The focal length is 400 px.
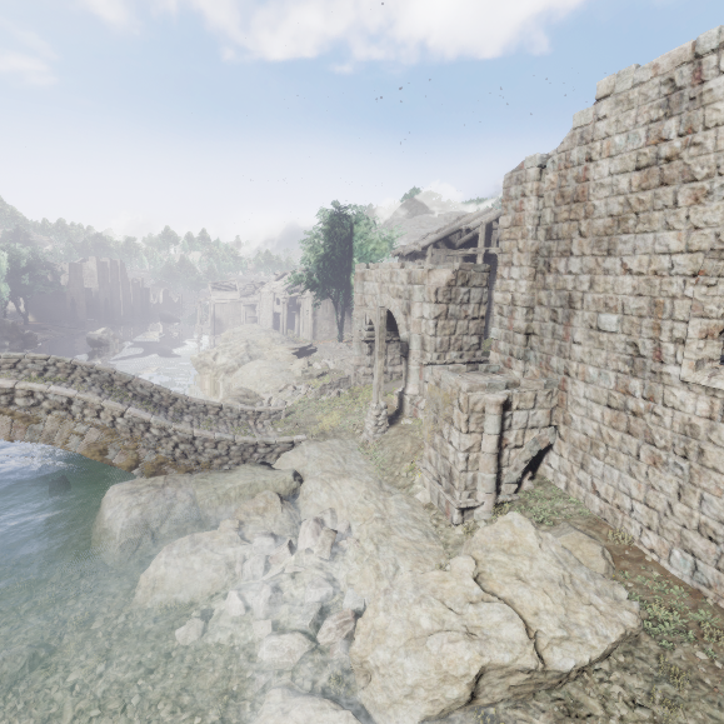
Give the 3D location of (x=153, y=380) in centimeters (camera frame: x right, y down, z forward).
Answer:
(-1710, 148, 3307)

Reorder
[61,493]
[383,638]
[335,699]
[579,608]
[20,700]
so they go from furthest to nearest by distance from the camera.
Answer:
[61,493], [20,700], [335,699], [383,638], [579,608]

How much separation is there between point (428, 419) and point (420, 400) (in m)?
4.48

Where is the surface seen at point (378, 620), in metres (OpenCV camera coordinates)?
(0.27, 4.21, 6.66)

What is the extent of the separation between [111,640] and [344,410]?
11.2 m

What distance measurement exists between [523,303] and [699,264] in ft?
13.2

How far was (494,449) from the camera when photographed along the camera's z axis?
9.74m

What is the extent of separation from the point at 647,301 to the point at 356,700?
9085 mm

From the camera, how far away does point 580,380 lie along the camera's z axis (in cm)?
956

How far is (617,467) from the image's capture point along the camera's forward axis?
875cm

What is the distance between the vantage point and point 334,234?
116 feet

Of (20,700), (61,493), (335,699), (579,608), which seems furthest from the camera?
(61,493)

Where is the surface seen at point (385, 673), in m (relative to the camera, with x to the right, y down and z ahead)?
(0.37, 4.77, 6.30)

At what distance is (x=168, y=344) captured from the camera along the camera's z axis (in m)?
61.3

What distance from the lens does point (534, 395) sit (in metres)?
10.0

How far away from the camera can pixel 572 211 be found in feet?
31.1

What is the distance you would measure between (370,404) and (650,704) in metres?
10.6

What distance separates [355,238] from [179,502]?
29.3 m

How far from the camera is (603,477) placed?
9078 millimetres

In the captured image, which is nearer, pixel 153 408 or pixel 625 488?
pixel 625 488

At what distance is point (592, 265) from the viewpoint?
29.7 ft

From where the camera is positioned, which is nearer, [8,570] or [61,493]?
[8,570]

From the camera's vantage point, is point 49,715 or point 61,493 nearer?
point 49,715
